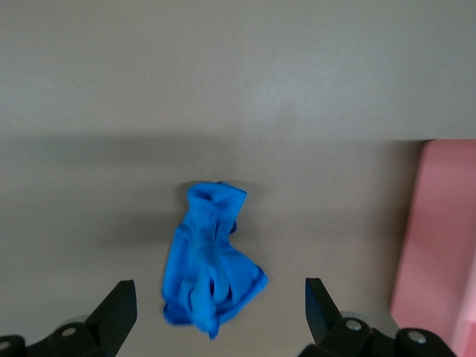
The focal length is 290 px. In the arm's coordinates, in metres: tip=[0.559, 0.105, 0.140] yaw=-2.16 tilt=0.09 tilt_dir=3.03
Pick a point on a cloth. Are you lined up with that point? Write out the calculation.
Cloth: pixel (212, 256)
Where the gripper would land: (222, 221)
Gap right in the picture ≈ -0.010 m
Gap up in the picture ≈ -0.027 m
Picture right, in the arm's axes = (cos(yaw), sin(yaw)) = (cos(-2.16), sin(-2.16)) = (-0.556, -0.831)
Picture up, in the arm's axes = (-sin(yaw), cos(yaw)) = (0.831, -0.556)
Move = gap right × picture right + gap up × picture up = -0.010 × (-0.556, -0.831) + (-0.027) × (0.831, -0.556) = (-0.017, 0.023) m
Target = tip + move = (0.559, 0.105) + (-0.017, 0.023) = (0.542, 0.128) m
Distance to move = √((-0.017)² + 0.023²) = 0.029 m
Lined up (within 0.02 m)? 0.029 ≥ 0.02, so no
